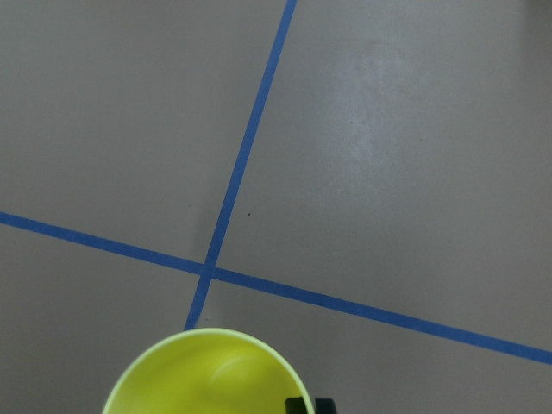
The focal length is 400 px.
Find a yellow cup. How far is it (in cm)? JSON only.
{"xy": [205, 371], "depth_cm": 20.5}
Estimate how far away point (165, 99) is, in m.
0.386
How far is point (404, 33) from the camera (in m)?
0.401
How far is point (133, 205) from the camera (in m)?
0.358
